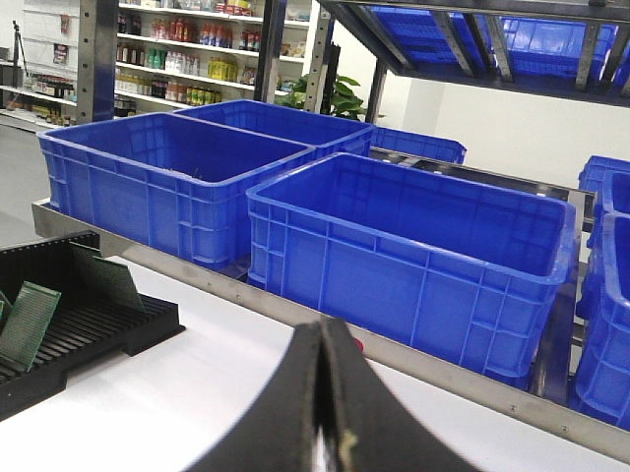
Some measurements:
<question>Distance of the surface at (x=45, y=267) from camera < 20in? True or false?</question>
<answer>false</answer>
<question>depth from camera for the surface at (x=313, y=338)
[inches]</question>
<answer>about 4.0in</answer>
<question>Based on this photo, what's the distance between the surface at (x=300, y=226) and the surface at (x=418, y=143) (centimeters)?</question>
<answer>about 162.6cm</answer>
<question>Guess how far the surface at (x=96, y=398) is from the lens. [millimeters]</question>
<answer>about 503mm</answer>
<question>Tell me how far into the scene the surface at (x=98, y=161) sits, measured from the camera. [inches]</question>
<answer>about 32.6in</answer>
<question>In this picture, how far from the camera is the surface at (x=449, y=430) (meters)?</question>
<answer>about 0.543m</answer>
